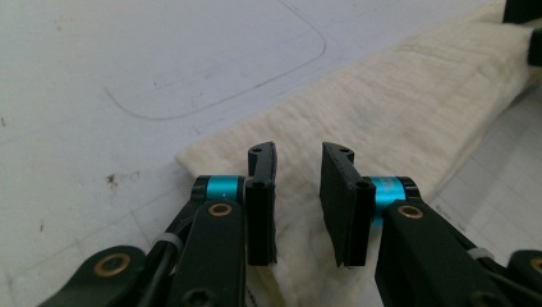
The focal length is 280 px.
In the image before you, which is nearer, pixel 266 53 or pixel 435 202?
pixel 435 202

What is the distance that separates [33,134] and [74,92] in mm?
28

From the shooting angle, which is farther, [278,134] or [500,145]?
[500,145]

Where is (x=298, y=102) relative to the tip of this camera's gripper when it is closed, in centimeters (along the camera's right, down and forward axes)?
(0.5, -3.4, 3.3)

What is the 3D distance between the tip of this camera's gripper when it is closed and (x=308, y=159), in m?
0.009

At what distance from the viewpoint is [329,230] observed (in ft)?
0.299

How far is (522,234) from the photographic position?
131 mm

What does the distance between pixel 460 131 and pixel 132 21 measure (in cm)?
20.2

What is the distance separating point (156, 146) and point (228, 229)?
0.080m

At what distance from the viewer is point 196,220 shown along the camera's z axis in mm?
65

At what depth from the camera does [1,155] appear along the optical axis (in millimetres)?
113

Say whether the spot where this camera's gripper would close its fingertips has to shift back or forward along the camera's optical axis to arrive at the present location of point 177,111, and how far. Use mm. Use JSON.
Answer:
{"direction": "forward", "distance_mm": 26}

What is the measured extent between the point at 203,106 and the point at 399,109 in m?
0.104

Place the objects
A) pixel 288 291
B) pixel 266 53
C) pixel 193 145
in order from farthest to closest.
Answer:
pixel 266 53 > pixel 193 145 > pixel 288 291

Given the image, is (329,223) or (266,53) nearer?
(329,223)

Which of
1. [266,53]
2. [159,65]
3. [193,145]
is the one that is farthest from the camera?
[266,53]

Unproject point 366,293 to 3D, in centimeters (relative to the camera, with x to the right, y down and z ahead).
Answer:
(3.1, 4.5, 9.0)

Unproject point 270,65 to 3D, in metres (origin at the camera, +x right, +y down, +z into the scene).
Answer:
(-0.001, -0.055, 0.173)

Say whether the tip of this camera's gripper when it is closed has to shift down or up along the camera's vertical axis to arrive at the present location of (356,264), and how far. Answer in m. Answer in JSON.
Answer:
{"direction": "down", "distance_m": 0.023}

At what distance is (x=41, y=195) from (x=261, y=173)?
0.090 meters

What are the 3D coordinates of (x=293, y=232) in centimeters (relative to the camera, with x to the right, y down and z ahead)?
(0.7, 2.6, 9.2)

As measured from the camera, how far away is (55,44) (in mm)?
154

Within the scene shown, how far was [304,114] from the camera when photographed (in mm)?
140

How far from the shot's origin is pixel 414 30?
23.1 cm

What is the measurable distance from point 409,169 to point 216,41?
13.7 centimetres

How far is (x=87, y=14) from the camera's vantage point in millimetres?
174

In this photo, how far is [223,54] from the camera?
0.172 m
